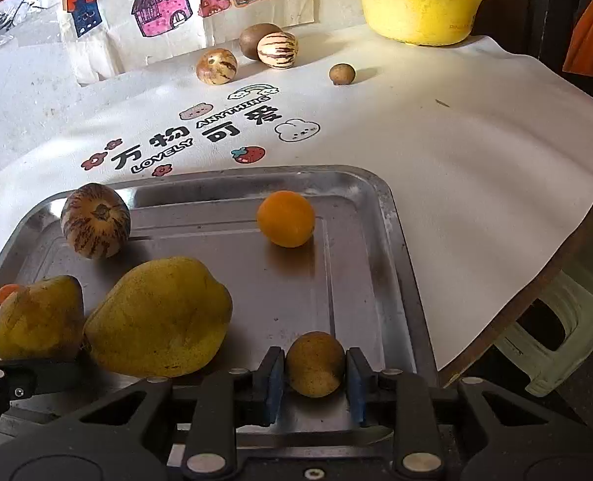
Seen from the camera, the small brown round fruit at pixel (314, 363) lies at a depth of 130 millimeters.
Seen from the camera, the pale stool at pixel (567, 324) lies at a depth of 532 millimeters.
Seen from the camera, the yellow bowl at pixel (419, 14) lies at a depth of 413 millimeters.
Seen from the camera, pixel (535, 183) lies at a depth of 249 millimeters.
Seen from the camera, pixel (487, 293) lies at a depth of 190 millimeters.
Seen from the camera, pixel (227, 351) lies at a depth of 183 millimeters.
